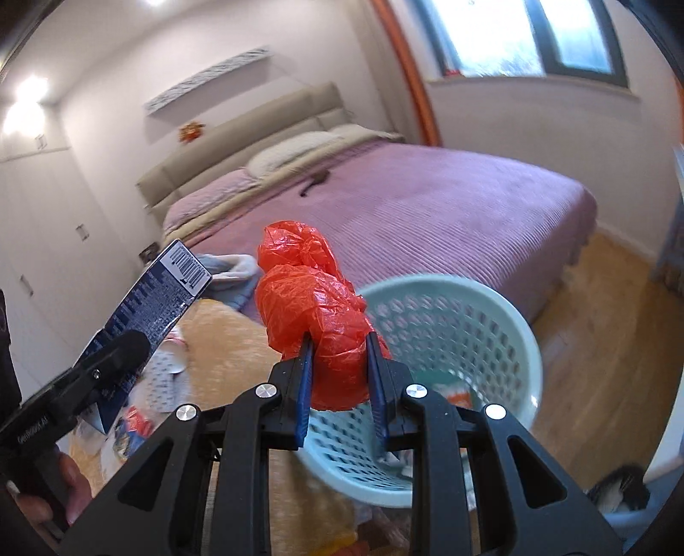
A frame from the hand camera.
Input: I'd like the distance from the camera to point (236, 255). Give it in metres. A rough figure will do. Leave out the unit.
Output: 0.78
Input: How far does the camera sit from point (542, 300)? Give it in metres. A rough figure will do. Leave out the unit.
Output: 0.72
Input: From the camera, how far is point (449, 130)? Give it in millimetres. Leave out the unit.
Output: 1772
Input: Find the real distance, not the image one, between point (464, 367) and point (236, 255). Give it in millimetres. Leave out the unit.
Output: 703
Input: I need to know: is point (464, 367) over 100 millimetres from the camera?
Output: yes
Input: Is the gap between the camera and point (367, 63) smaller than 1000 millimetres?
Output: no
